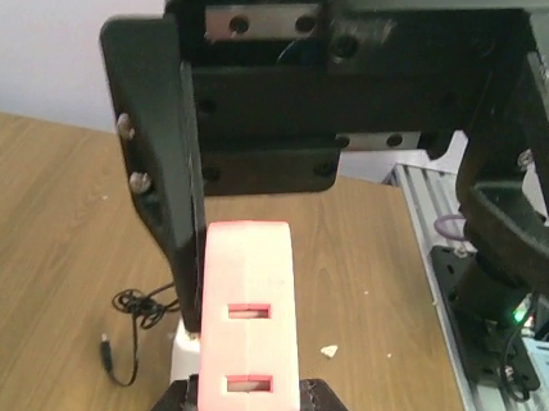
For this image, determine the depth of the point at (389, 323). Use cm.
Roughly 52.1 centimetres.
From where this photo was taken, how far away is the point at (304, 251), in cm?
About 59.0 centimetres.
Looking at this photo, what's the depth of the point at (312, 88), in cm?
Looks like 16.3 centimetres.
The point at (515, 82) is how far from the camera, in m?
Roughly 0.148 metres.
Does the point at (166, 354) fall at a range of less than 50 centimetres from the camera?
Yes
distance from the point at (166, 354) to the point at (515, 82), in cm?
Roughly 36.6 centimetres.
